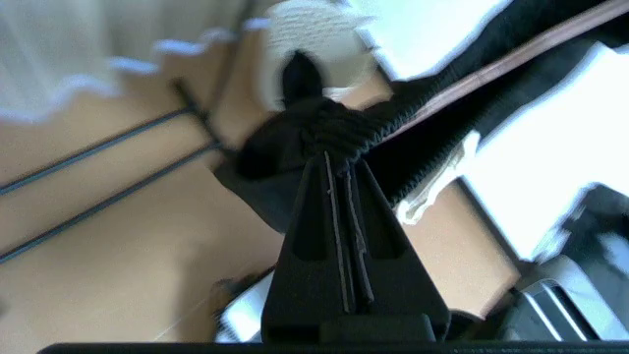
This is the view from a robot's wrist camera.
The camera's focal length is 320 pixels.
pixel column 17, row 207 or pixel column 273, row 29 in front: Pixel column 17, row 207
true distance pixel column 215, row 41 to pixel column 223, row 207: 69.8 centimetres
pixel column 223, row 207 z-depth: 110.7 centimetres
